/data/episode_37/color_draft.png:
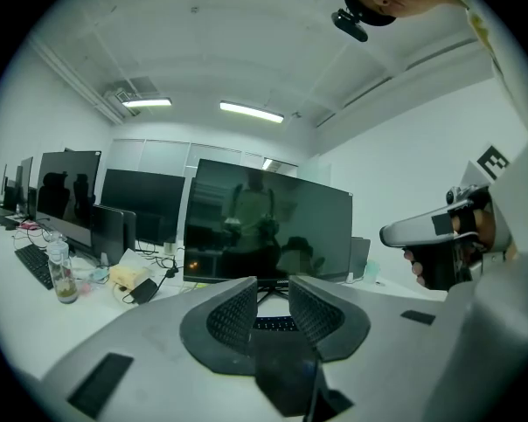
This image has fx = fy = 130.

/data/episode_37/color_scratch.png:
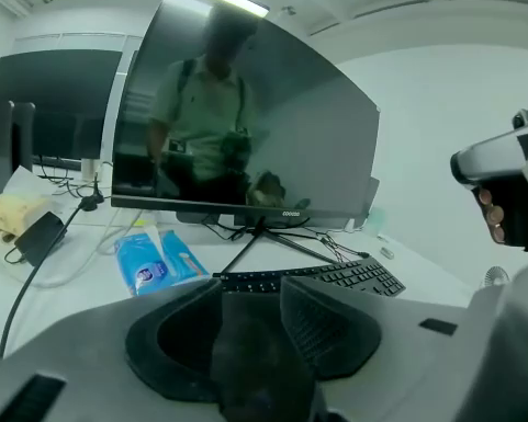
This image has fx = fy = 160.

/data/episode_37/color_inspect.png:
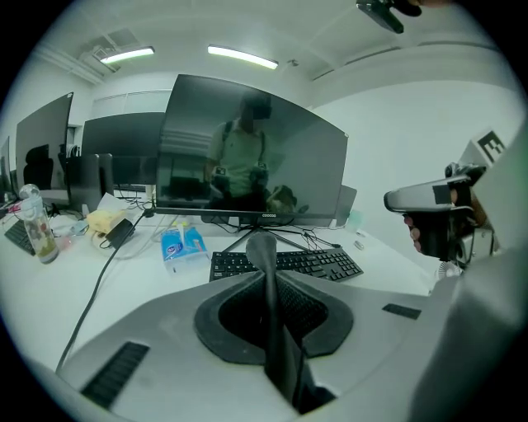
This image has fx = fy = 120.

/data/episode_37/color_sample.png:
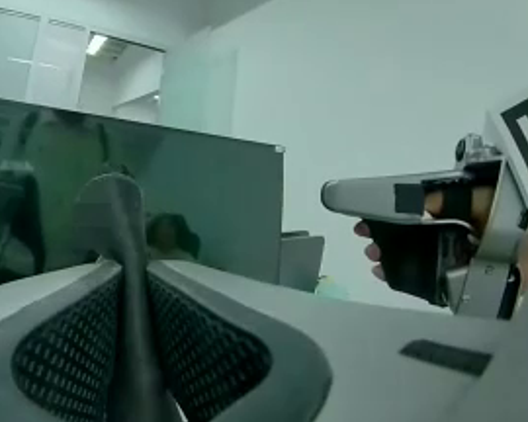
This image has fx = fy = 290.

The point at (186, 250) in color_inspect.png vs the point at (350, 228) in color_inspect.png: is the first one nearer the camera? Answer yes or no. Yes
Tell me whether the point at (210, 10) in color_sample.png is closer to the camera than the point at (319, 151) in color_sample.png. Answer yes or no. No
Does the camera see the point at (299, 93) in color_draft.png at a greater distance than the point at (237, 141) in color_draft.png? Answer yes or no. No
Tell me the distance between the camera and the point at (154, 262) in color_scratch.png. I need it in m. 0.2 metres
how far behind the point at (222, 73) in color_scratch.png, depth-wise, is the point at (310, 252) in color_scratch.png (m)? 0.2 metres
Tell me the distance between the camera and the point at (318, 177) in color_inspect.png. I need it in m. 0.4 metres
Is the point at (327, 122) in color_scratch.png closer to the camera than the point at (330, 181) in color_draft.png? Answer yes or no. Yes
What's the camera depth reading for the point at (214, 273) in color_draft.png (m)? 0.3 metres
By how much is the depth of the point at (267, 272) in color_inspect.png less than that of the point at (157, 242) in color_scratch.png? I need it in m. 0.1 metres
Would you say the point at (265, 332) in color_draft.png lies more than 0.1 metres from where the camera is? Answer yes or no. Yes
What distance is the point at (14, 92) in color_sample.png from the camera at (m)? 1.8 metres
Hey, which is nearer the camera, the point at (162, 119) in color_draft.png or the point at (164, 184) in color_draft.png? The point at (164, 184) in color_draft.png
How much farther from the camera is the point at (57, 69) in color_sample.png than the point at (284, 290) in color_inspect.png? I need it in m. 1.9 metres
